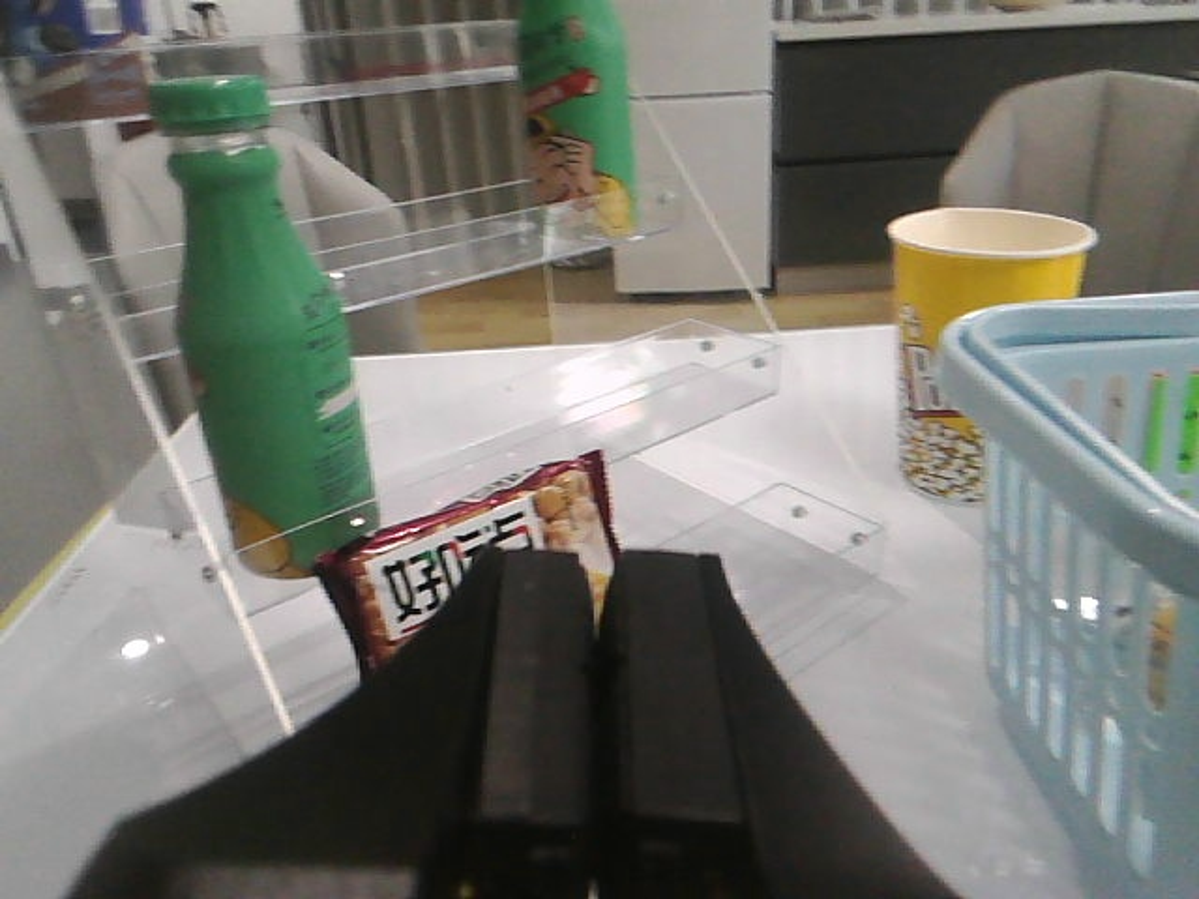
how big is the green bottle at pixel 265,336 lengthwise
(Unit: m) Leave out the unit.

0.190

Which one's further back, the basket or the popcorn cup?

popcorn cup

